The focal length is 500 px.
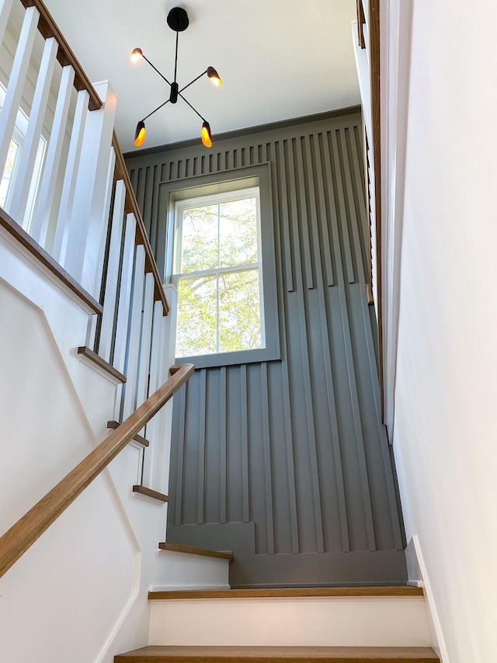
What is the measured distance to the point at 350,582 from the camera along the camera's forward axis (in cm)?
287

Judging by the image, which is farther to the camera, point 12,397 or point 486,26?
point 12,397

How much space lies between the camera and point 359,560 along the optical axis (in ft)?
9.63

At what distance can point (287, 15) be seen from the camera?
3568 mm

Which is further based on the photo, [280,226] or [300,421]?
[280,226]

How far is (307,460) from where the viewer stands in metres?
3.26

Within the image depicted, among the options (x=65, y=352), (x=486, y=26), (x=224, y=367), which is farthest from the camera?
(x=224, y=367)

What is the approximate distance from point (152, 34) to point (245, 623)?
376cm

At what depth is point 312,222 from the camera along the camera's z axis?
3982 millimetres

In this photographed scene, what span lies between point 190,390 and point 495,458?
123 inches

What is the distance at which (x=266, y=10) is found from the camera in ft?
11.6

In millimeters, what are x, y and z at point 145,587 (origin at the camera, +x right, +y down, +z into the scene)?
(-383, 951, 1874)

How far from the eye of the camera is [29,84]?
3.82m

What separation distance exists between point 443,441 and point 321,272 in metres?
2.84

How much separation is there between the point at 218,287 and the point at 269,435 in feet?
4.36

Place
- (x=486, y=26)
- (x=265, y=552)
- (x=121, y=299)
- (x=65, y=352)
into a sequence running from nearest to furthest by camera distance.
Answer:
(x=486, y=26) < (x=65, y=352) < (x=121, y=299) < (x=265, y=552)

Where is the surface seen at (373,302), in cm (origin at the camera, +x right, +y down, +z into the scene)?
(86, -20, 350)

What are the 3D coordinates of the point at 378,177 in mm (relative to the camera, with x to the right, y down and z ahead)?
(365, -433, 1416)

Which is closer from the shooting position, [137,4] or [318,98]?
[137,4]

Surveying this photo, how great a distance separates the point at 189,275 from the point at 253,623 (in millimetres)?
2841

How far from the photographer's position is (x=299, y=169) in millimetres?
4223

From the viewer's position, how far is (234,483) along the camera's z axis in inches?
130

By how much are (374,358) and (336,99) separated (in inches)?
89.0
